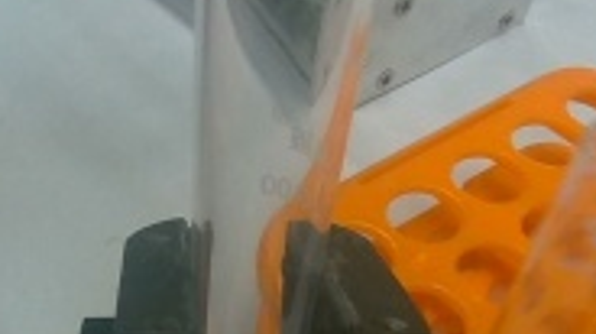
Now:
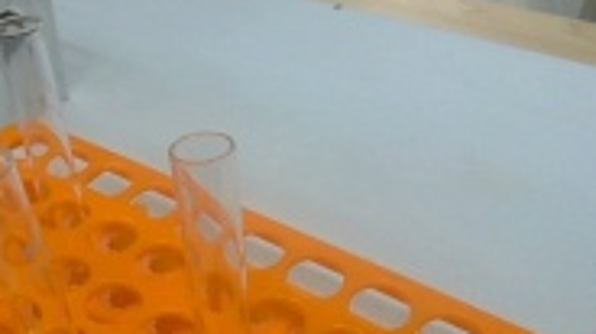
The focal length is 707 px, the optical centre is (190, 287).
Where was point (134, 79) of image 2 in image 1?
out of view
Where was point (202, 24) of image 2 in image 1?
out of view
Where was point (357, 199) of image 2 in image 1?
out of view
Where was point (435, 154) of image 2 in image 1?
out of view
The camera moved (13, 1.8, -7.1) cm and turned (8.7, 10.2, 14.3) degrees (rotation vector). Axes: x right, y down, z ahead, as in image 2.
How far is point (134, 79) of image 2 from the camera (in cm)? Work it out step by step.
Match in image 1: out of view, so can't triangulate
Estimated depth ≈ 41.8 cm
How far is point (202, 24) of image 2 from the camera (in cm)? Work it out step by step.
Match in image 1: out of view, so can't triangulate
Estimated depth ≈ 46.3 cm
